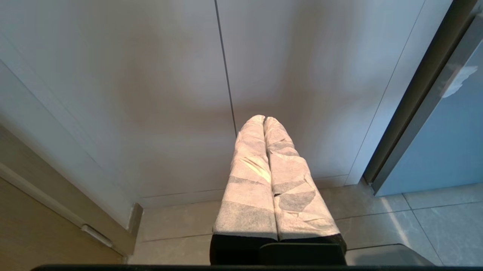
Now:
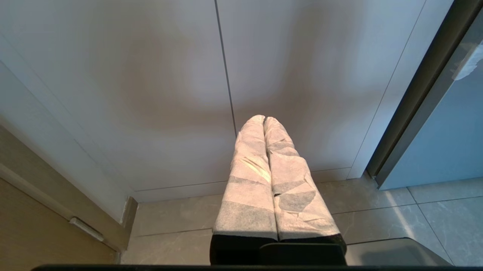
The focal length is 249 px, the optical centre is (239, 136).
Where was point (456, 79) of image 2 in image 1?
[444, 96]
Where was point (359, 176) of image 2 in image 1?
[356, 182]
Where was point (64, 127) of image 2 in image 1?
[76, 140]
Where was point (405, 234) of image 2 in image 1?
[399, 239]
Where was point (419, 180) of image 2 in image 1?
[413, 186]
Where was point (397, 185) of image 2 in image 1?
[393, 192]
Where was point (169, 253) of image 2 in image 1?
[173, 258]
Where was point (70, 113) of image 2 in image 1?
[82, 128]
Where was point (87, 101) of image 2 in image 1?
[98, 117]
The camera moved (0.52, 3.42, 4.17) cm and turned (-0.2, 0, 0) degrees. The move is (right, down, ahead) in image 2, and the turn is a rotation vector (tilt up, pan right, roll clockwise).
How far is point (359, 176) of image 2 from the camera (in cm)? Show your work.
Same point in image 1: (356, 182)
Lens distortion: small
With the camera's turn undone = (356, 182) rotated by (0.2, 0, 0) degrees = (356, 181)
Parallax in y = 181 − 176 = 5 px, too small to triangulate
Depth ≈ 110.6 cm
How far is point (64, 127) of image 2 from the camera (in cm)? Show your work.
Same point in image 1: (76, 140)
Lens distortion: small
With the camera's turn undone = (76, 140) rotated by (0.2, 0, 0) degrees = (76, 139)
Parallax in x = 76 − 64 = 12 px
Pixels from centre = 76 − 239 = -163 px
Depth = (focal length × move right − pixels from centre × move ahead) / parallax = (249 × 0.52 − (-163) × 4.17) / 12 = (129.48 − (-679.71)) / 12 = 809.19 / 12 = 67.4 cm
